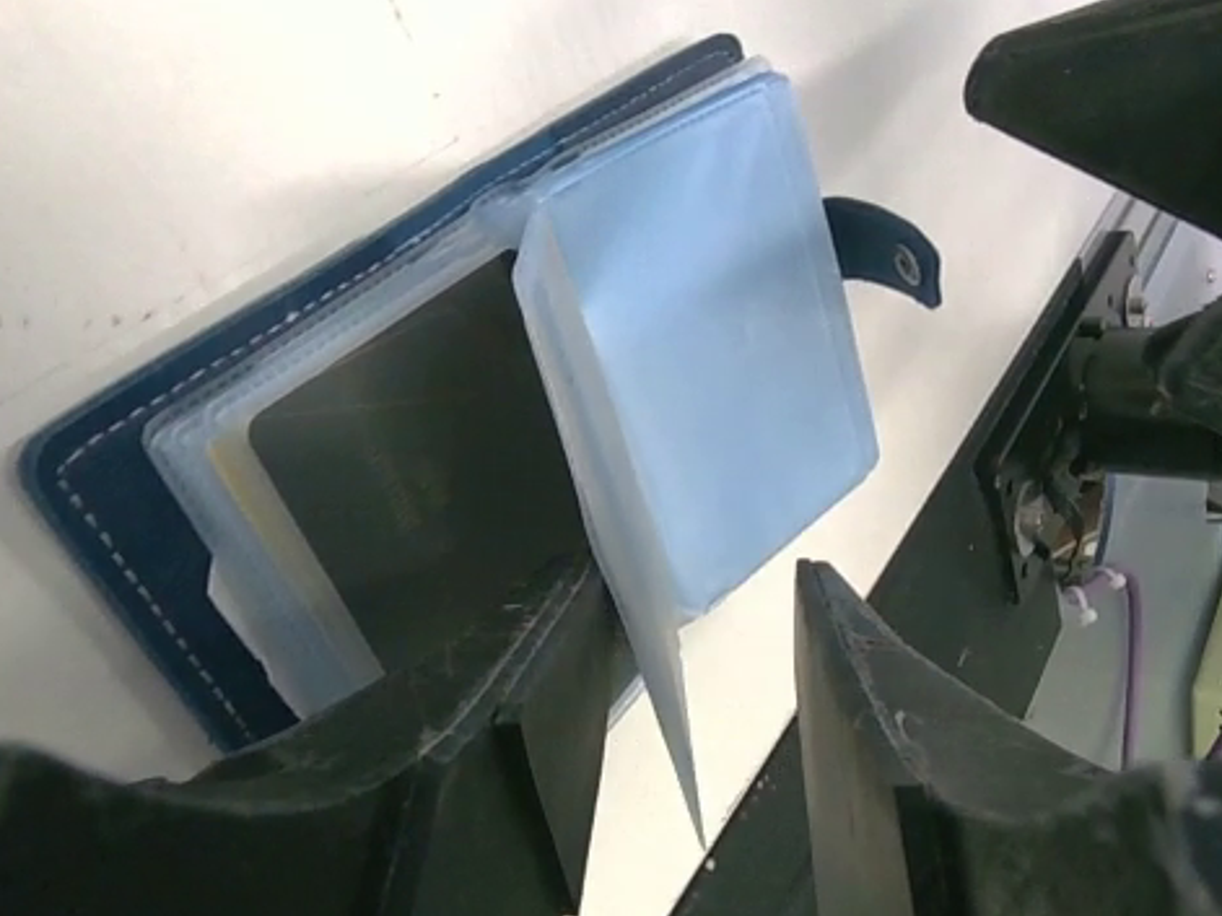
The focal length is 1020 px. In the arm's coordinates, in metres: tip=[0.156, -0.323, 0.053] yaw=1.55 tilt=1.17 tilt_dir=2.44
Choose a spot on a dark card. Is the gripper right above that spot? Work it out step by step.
Dark card: at (416, 463)
Where the gripper would land: (516, 542)
Error right in the picture: about -0.020 m
Error up in the picture: about 0.015 m
Picture right, in the arm's axes = (cos(yaw), sin(yaw)) = (cos(1.55), sin(1.55)) = (0.021, 1.000)
Picture up, in the arm's axes = (-sin(yaw), cos(yaw)) = (-1.000, 0.021)
Move = error right * picture right + error up * picture up = -0.020 * (0.021, 1.000) + 0.015 * (-1.000, 0.021) = (-0.015, -0.020) m
Goal = tip + move = (0.156, -0.323) + (-0.015, -0.020) = (0.141, -0.343) m
Distance to move = sqrt((-0.015)^2 + (-0.020)^2) = 0.025 m
Lined up (within 0.02 m)? 0.025 >= 0.02, so no
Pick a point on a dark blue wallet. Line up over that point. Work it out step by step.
Dark blue wallet: at (92, 481)
Where the gripper would land: (516, 542)
Error right in the picture: about -0.063 m
Error up in the picture: about 0.016 m
Picture right, in the arm's axes = (cos(yaw), sin(yaw)) = (cos(1.55), sin(1.55)) = (0.021, 1.000)
Picture up, in the arm's axes = (-sin(yaw), cos(yaw)) = (-1.000, 0.021)
Move = error right * picture right + error up * picture up = -0.063 * (0.021, 1.000) + 0.016 * (-1.000, 0.021) = (-0.017, -0.063) m
Goal = tip + move = (0.156, -0.323) + (-0.017, -0.063) = (0.139, -0.386) m
Distance to move = sqrt((-0.017)^2 + (-0.063)^2) = 0.065 m
Lined up before moving (within 0.02 m)? 0.065 >= 0.02, so no
